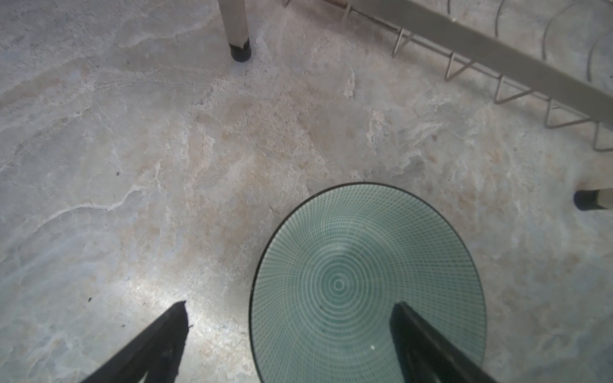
the green bowl at pixel (348, 258) lateral offset from the fingertips: Right 42 millimetres.
jaw tips to the green bowl at pixel (348, 258) forward along the gripper's pointing direction: 51 millimetres.
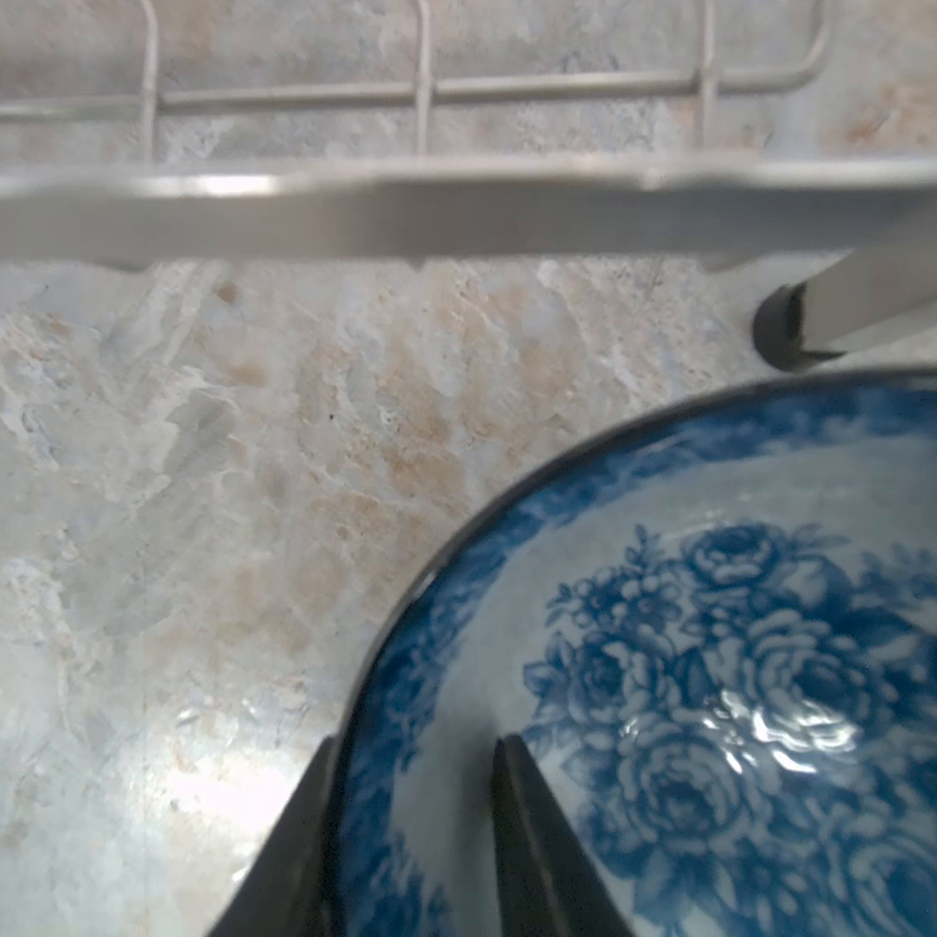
the blue-white floral bowl at pixel (816, 684) lateral offset from the fingertips: Right 70 millimetres.
